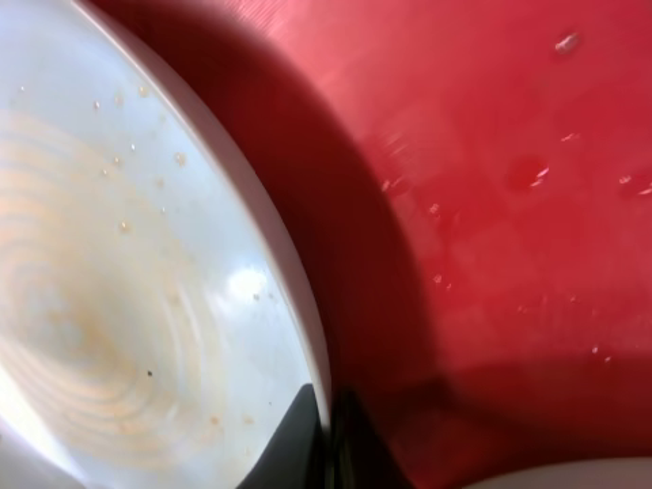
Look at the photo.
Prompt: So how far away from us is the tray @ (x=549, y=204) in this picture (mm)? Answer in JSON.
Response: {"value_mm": 74}

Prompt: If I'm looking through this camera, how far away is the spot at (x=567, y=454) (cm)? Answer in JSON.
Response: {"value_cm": 8.8}

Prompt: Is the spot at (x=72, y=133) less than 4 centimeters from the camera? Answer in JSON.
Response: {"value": false}

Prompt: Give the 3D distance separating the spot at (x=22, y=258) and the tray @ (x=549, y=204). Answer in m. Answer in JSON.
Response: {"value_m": 0.135}

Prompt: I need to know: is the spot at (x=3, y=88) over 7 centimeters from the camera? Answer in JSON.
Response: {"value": true}

